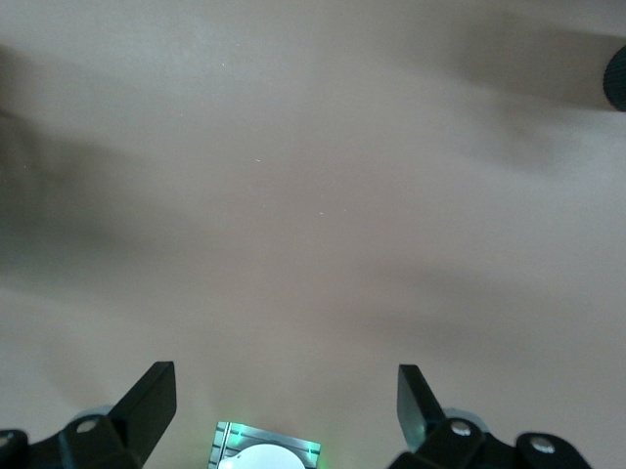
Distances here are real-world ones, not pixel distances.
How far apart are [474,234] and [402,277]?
130 mm

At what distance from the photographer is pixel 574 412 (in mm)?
658

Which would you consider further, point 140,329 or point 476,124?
point 140,329

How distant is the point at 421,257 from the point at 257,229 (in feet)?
0.864

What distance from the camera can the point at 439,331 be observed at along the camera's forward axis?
24.85 inches

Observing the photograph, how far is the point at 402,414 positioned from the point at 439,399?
599 mm

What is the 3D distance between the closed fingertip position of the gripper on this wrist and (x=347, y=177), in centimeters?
44.3

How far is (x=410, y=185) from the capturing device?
1.889ft

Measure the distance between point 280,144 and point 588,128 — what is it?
1.482 ft

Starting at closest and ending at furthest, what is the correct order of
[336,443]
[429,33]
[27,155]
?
[429,33] < [27,155] < [336,443]

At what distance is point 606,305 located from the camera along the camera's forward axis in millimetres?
609

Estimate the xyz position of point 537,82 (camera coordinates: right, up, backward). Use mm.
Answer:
(317, 219, -534)

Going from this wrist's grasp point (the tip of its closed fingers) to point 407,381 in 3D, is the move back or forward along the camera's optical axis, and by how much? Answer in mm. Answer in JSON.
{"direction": "back", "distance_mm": 30}

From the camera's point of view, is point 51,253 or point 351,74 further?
point 51,253

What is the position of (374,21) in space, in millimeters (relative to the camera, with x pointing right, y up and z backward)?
(82, 299, -524)

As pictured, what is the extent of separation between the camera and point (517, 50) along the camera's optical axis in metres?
0.525

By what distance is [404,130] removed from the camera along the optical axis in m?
0.557

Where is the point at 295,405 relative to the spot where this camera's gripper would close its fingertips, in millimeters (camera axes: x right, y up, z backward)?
(-24, -246, -513)

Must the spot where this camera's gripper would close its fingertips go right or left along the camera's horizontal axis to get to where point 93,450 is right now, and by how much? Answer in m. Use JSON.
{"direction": "left", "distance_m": 0.046}

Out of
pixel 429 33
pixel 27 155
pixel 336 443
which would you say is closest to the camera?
pixel 429 33

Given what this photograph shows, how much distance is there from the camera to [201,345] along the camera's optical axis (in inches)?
25.76

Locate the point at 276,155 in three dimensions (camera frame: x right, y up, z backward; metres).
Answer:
(-0.059, 0.121, -0.573)

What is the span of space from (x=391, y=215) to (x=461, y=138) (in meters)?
0.152

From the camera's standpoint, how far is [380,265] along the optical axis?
60.8 cm

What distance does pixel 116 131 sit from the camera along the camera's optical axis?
0.573 meters

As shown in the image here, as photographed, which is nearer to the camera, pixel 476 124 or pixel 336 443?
pixel 476 124

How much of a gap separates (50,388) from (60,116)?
0.486m
